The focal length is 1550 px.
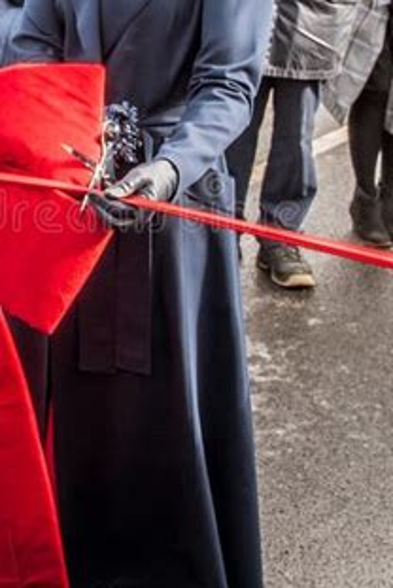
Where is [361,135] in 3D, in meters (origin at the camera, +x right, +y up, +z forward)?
(0.70, 0.67, 6.57)

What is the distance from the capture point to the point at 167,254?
2922mm

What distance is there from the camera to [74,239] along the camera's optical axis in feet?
8.40

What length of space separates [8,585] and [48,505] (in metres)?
0.21

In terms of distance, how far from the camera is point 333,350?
5466 mm

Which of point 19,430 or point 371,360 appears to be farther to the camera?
point 371,360

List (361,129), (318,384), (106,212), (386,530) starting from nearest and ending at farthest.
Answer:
(106,212)
(386,530)
(318,384)
(361,129)

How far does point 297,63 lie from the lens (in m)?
5.79

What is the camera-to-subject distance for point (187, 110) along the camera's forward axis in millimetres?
2880

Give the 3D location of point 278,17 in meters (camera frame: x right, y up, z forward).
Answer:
(0.31, 1.04, 5.79)

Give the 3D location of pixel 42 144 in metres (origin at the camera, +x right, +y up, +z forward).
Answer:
(-0.25, 0.25, 2.54)

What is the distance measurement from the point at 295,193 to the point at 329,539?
6.84 feet

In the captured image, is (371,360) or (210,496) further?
(371,360)

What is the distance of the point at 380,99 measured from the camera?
6.53 meters

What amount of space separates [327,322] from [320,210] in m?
1.21

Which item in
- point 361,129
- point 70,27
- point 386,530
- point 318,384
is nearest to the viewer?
point 70,27

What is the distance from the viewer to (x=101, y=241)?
2572 millimetres

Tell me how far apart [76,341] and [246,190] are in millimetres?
3735

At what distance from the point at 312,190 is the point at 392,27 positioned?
89 cm

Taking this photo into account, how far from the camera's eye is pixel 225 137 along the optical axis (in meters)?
2.87

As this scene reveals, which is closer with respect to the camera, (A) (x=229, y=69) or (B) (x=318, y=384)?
(A) (x=229, y=69)

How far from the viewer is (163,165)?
266 centimetres

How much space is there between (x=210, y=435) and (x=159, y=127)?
24.3 inches
